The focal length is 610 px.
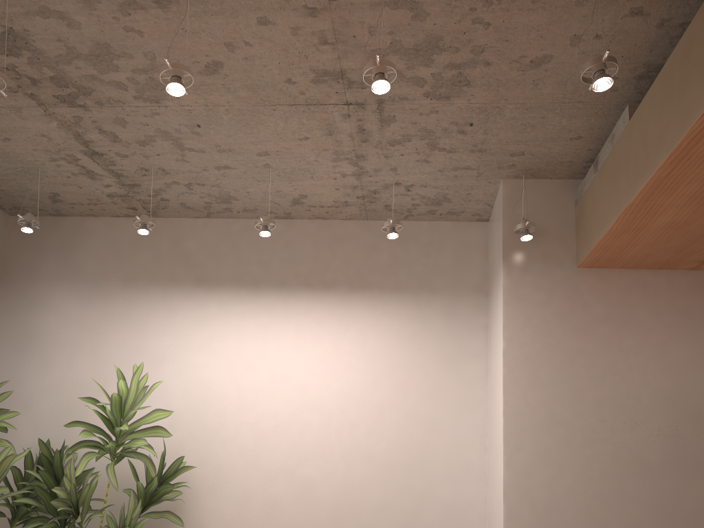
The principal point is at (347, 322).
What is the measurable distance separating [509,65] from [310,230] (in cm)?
226

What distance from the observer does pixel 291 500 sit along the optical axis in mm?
4338

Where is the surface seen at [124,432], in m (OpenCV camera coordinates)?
(-1.43, 0.70, 3.89)

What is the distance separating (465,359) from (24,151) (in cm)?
333

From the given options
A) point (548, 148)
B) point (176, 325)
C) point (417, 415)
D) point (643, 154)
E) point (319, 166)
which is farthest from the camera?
point (176, 325)

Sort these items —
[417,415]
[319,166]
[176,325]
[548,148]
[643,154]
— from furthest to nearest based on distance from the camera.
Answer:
[176,325]
[417,415]
[319,166]
[548,148]
[643,154]

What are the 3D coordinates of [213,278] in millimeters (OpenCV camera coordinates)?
(-1061, -349, 4802)

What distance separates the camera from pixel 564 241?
3.85 metres

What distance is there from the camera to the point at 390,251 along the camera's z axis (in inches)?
185

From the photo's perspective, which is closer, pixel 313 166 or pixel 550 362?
pixel 550 362

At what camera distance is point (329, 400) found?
4482mm

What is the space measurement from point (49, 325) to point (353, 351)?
8.05ft

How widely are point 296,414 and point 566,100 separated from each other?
8.94 feet

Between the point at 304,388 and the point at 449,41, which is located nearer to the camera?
the point at 449,41

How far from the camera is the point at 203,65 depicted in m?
3.02

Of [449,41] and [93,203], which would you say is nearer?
[449,41]

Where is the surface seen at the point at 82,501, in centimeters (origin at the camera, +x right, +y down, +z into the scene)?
(-161, 108, 368)

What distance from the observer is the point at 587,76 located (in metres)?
2.93

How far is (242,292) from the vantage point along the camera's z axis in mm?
4751

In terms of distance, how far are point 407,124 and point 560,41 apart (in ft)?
3.14

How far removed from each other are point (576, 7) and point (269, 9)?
1286 millimetres

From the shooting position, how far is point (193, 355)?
467 centimetres

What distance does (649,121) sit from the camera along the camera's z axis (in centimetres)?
266
